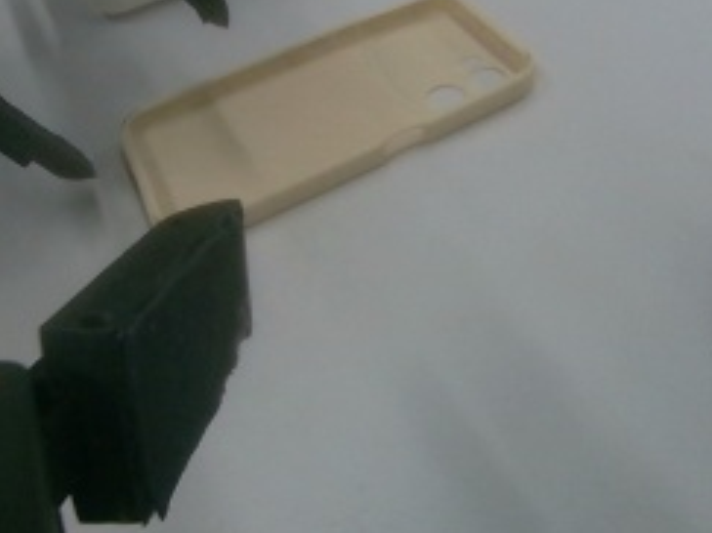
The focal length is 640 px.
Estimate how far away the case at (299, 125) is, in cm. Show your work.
Real size: about 17.1 cm
Endpoints: (139, 190), (511, 41)
Size in the image = sqrt((511 - 139)^2 + (190 - 41)^2) = 401 px
Distance = focal length * real size / size in the image = 640 * 17.1 / 401 = 27.3 cm
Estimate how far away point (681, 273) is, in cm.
21.3
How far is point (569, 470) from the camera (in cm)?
17.5
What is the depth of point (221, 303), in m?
0.086
